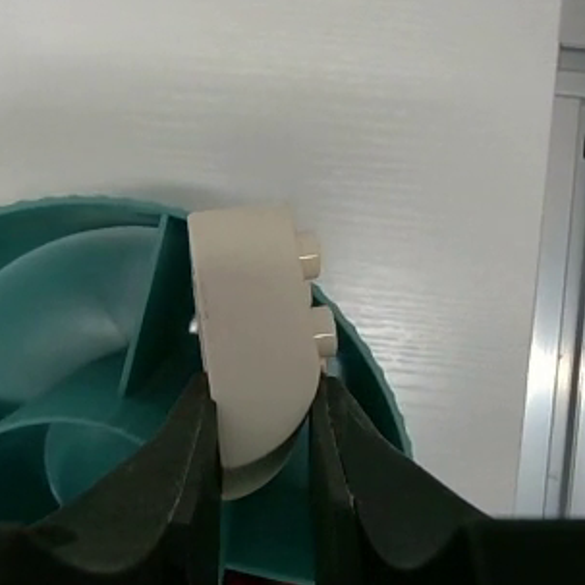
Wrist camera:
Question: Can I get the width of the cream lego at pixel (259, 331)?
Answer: 2.4 cm.

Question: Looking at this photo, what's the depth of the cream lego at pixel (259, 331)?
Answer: 13.2 cm.

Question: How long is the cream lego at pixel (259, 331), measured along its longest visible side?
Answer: 4.6 cm.

